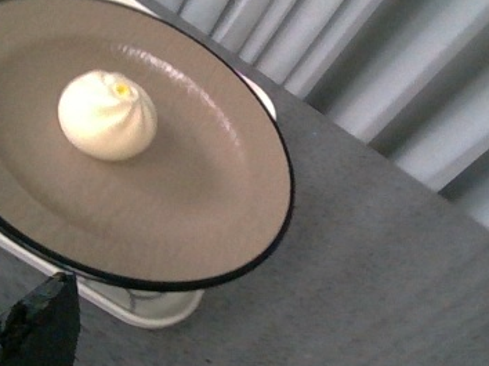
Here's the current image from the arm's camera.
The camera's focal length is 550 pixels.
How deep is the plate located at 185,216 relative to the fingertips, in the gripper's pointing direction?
20.5 centimeters

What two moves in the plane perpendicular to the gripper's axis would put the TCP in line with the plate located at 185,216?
left 4.6 centimeters, then down 12.8 centimeters

